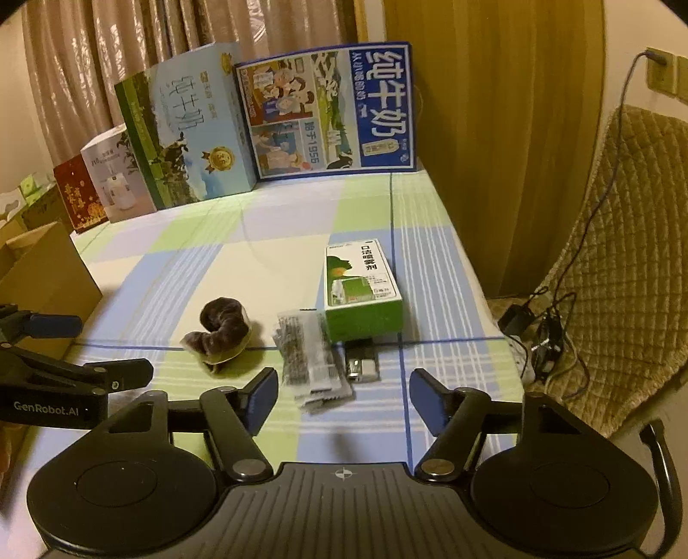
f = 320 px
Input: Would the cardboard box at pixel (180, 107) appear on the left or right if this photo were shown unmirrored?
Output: Left.
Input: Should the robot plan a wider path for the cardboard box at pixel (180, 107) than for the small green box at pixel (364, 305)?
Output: Yes.
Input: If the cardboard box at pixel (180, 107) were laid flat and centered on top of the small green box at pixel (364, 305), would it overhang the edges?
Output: Yes.
